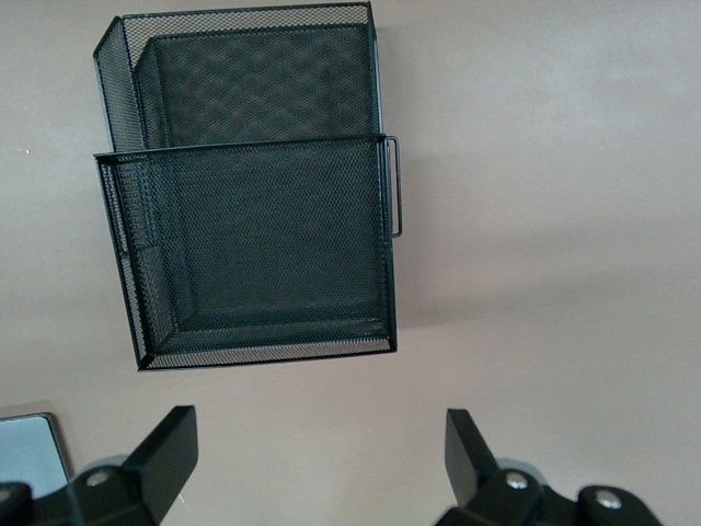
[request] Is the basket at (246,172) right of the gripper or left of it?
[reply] left
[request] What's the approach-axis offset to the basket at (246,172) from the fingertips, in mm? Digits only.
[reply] 355
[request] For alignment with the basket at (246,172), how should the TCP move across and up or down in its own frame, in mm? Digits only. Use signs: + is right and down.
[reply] (-111, -129)
